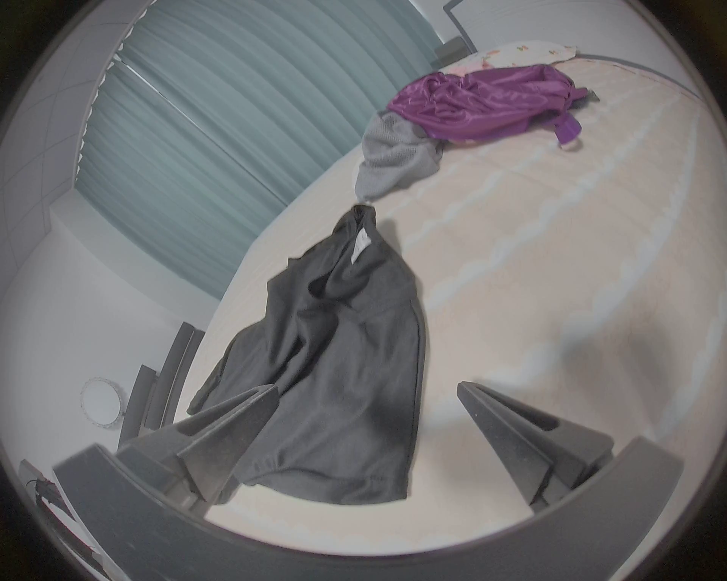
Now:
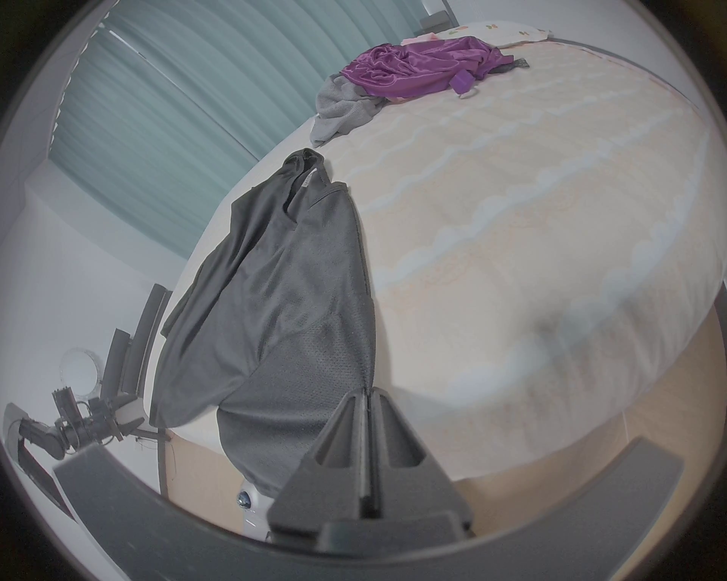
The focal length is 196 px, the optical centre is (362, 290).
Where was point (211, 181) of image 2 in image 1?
[237, 223]
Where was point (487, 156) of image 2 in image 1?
[663, 294]
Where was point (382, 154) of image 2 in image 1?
[504, 246]
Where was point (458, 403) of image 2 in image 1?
out of view
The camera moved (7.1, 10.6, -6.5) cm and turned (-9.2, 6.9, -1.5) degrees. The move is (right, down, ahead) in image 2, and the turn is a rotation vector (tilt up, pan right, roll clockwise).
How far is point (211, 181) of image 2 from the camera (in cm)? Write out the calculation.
Match in image 1: (237, 223)
Lens distortion: too large to triangulate
Estimated depth ≈ 134.1 cm
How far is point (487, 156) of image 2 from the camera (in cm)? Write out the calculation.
Match in image 1: (663, 294)
Lens distortion: too large to triangulate
Estimated depth ≈ 11.9 cm
